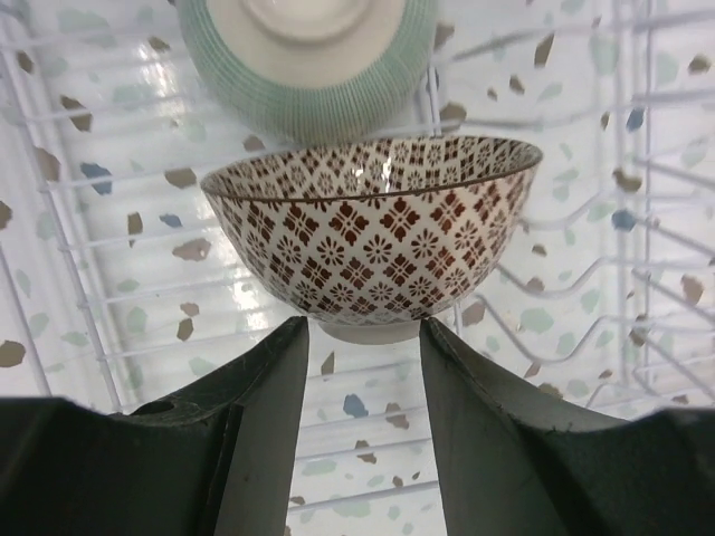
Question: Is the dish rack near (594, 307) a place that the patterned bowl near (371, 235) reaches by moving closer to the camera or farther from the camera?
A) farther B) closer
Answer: A

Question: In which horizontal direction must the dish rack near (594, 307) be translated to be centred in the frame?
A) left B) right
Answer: A

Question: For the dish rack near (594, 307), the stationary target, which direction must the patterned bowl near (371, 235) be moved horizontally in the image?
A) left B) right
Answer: B

